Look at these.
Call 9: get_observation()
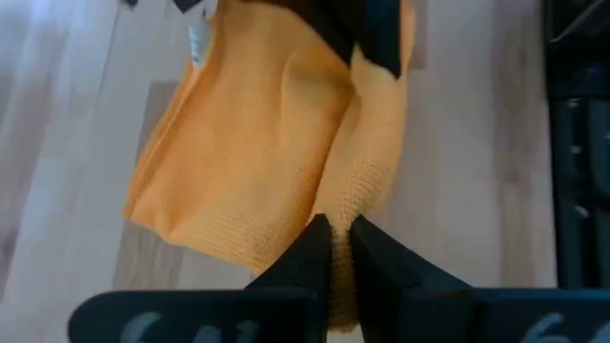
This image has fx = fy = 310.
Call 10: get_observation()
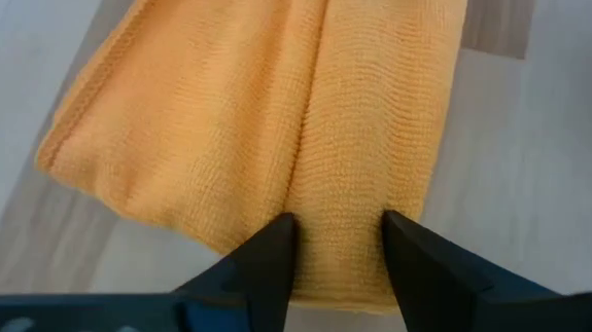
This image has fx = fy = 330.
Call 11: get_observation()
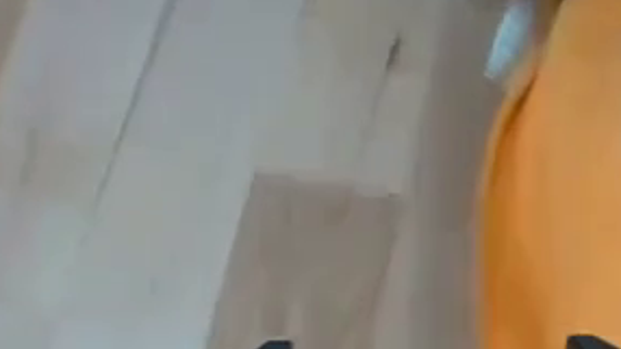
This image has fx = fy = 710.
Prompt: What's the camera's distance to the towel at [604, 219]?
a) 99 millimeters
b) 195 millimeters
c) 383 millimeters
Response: b

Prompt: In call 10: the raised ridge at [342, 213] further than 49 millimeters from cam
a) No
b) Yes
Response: b

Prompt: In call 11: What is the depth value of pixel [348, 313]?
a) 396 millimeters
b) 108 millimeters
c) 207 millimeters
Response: c

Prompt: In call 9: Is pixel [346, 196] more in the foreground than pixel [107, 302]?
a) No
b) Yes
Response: a

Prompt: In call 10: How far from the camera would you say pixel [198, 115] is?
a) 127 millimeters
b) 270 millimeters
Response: a

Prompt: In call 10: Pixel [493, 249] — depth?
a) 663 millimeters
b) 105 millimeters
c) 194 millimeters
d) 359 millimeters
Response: b

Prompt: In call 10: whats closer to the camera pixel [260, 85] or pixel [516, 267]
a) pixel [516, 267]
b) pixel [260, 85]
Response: a

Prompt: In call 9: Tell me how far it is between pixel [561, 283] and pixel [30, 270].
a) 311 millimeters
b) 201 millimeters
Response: a

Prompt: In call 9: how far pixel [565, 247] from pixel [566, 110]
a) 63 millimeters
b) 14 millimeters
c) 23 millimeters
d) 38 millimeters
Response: a

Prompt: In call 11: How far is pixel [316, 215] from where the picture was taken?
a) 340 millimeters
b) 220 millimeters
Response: b

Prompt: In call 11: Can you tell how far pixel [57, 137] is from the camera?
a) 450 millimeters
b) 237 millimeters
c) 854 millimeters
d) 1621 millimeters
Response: b

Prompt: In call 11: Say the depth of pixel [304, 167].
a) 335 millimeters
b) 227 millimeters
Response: b

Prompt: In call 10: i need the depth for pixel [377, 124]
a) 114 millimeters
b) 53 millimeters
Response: a

